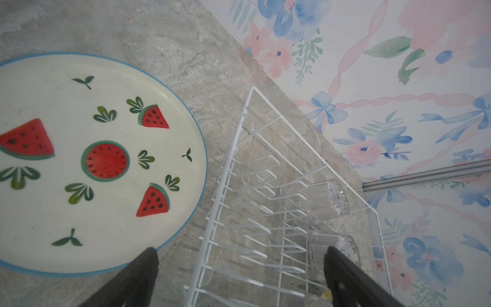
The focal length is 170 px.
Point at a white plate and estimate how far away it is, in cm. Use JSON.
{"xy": [41, 93], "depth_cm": 16.1}
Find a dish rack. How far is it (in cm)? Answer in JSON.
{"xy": [251, 266], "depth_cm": 28.7}
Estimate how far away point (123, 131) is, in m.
0.20
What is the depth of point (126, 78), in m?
0.21
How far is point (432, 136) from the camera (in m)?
0.57
